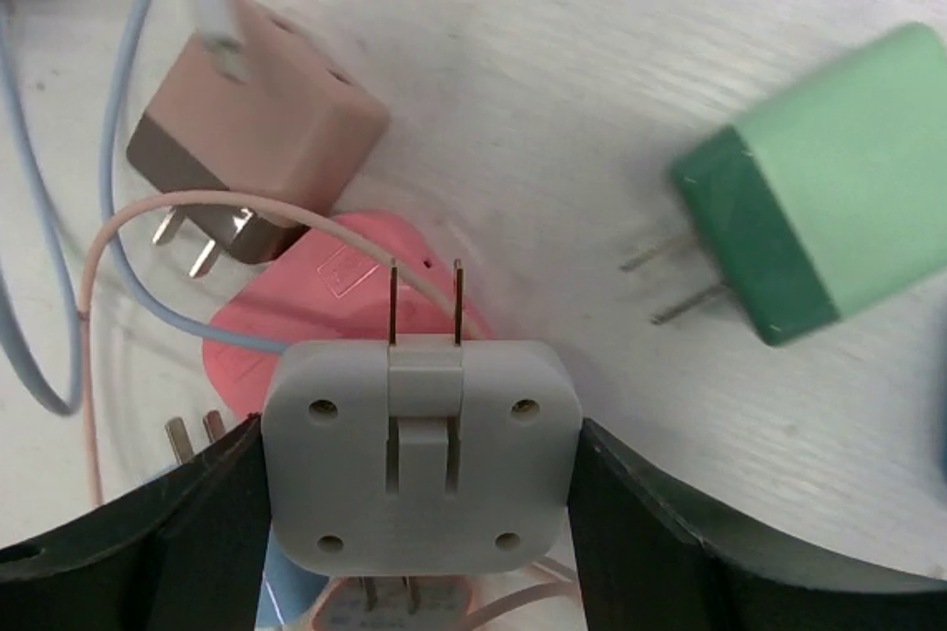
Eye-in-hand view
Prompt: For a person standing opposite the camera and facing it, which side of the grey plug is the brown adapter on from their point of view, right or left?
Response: right

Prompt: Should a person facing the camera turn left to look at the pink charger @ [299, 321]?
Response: no

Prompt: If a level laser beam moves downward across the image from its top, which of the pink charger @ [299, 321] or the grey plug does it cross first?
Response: the pink charger

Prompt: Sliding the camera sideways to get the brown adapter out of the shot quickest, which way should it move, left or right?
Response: right

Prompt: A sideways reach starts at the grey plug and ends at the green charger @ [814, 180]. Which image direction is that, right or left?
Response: right

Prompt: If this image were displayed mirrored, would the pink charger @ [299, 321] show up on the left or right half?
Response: right

